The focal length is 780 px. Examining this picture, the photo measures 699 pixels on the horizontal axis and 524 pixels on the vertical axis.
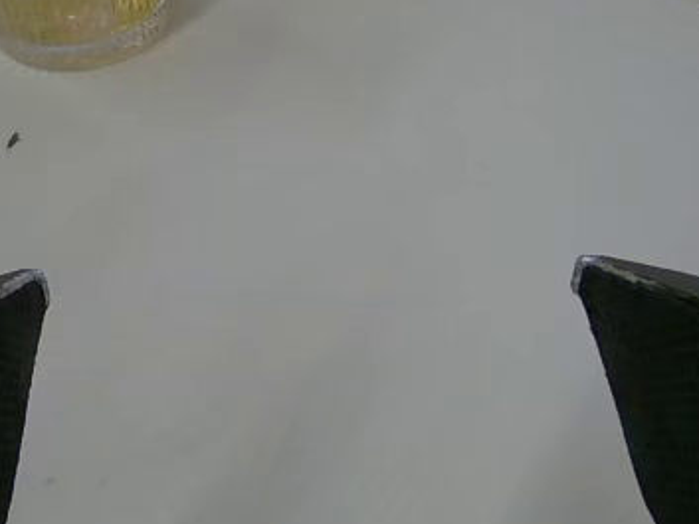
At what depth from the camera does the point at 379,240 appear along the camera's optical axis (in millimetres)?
228

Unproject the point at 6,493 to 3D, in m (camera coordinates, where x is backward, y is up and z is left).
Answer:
(-0.082, -0.026, 0.037)

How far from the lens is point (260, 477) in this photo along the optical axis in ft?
0.581

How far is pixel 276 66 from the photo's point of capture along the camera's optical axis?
0.916ft

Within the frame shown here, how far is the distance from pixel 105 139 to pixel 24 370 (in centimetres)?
17.1

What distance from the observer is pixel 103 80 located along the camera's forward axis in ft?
0.873

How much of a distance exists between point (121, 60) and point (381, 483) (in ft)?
0.590

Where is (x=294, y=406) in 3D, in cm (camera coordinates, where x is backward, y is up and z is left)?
(-19.0, -3.5, 1.4)

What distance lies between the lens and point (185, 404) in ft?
0.611

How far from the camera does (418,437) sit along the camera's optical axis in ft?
0.613

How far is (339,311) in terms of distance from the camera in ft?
0.687

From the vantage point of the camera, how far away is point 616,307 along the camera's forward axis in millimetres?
98

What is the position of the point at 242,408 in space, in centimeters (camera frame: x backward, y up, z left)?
(-18.8, -3.5, 2.6)

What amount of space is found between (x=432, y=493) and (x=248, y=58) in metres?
0.172

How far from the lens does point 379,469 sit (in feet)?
0.595

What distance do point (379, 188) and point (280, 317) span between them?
0.190 feet

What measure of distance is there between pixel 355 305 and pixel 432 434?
0.134 feet
